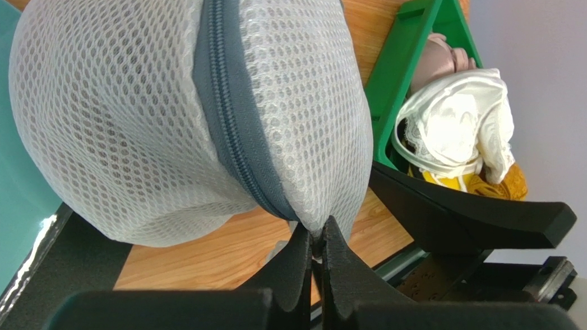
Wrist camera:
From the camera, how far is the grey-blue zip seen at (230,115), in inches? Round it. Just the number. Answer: 4
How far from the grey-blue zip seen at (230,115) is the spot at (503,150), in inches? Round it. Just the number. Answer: 18
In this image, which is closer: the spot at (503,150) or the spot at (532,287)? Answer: spot at (532,287)
